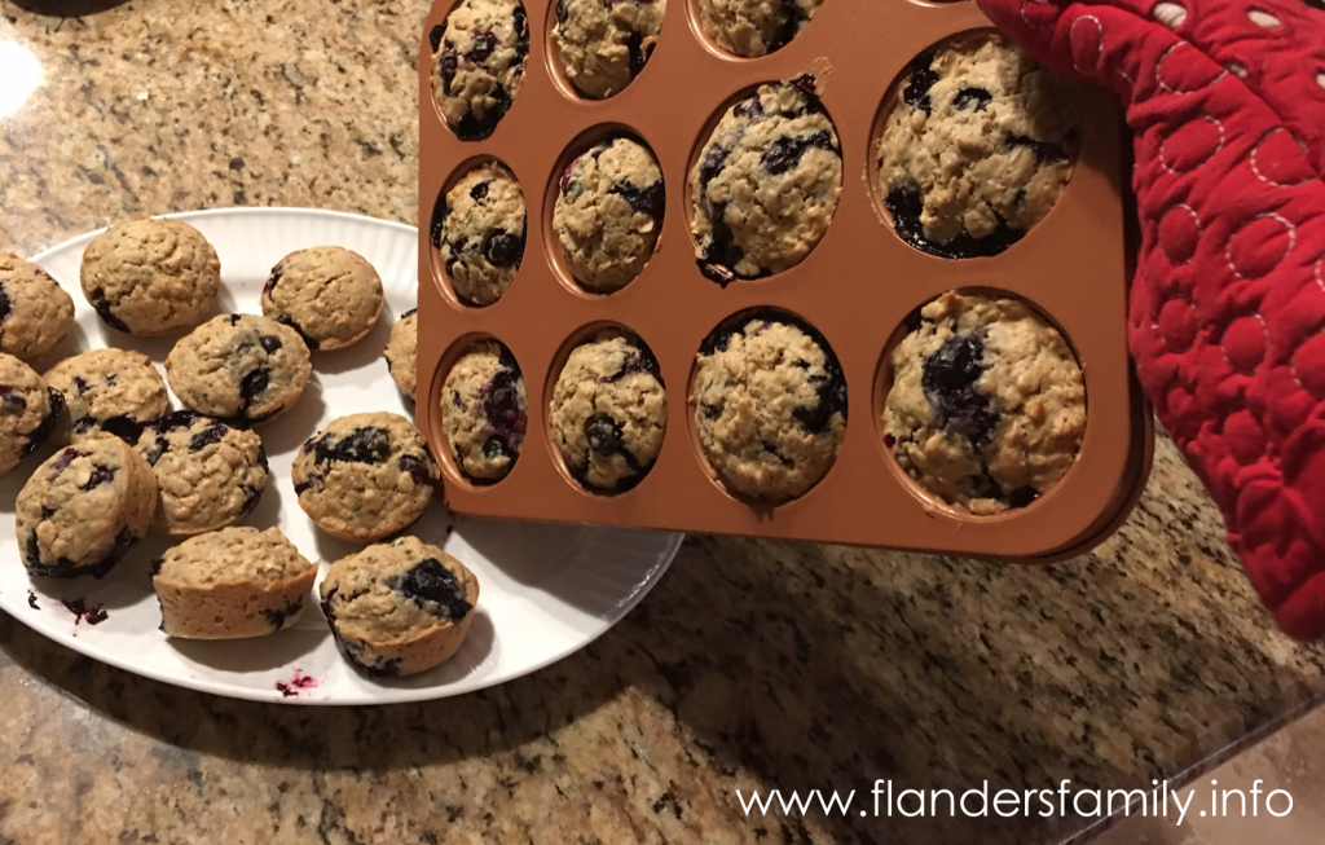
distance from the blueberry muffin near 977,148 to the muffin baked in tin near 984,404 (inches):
3.1
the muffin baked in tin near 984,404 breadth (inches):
2.7
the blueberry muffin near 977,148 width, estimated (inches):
2.7
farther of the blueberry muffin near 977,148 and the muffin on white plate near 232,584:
muffin on white plate
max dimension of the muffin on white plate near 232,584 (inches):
2.7
